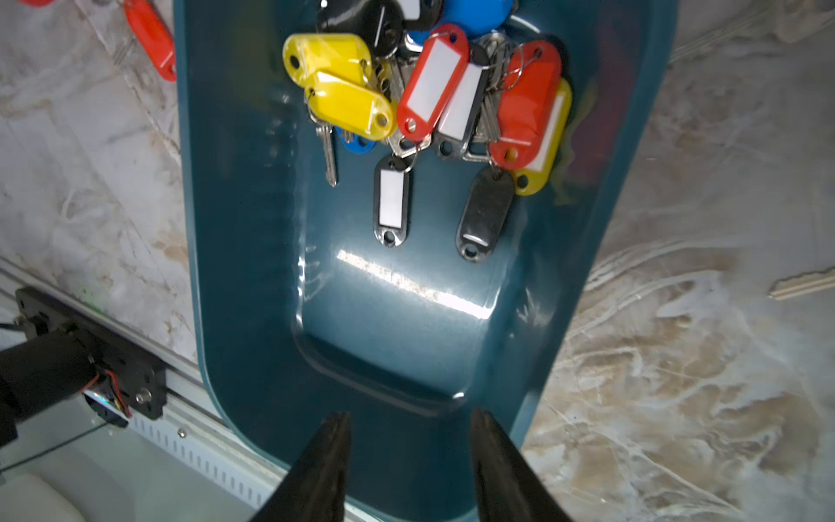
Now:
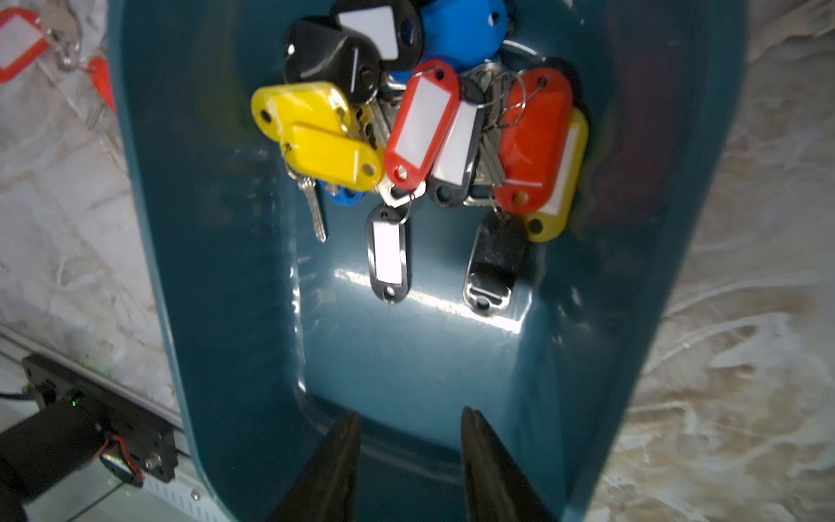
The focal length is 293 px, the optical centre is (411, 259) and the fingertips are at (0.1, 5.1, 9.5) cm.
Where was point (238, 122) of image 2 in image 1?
[268, 65]
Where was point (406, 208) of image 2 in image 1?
[412, 159]
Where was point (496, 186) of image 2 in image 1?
[492, 142]
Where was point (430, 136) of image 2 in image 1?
[439, 93]
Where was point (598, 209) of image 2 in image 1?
[572, 168]
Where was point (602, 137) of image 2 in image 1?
[582, 105]
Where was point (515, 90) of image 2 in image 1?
[514, 58]
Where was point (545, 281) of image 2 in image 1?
[525, 231]
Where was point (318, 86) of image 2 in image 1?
[346, 38]
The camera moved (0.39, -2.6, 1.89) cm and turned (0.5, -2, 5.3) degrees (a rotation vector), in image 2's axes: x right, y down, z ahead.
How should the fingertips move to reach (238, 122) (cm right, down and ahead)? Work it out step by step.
Match in image 1: (268, 65)
Lens distortion: small, but non-square pixels can throw off triangulation
Depth by eye: about 13.0 cm
Right of the camera: about -7.7 cm
Down from the camera: about -5.7 cm
Offset = (right, down, depth) - fingertips = (-7.7, -5.7, 13.0) - (0.1, 5.1, 9.5) = (-7.8, -10.8, 3.5) cm
Between the fingers? no
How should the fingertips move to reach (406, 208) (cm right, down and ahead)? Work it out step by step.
Match in image 1: (412, 159)
Lens distortion: small, but non-square pixels can throw off triangulation
Depth by eye: about 14.1 cm
Right of the camera: about -0.2 cm
Down from the camera: about -2.3 cm
Offset = (right, down, depth) - fingertips = (-0.2, -2.3, 14.1) - (0.1, 5.1, 9.5) = (-0.3, -7.4, 4.6) cm
Between the fingers? no
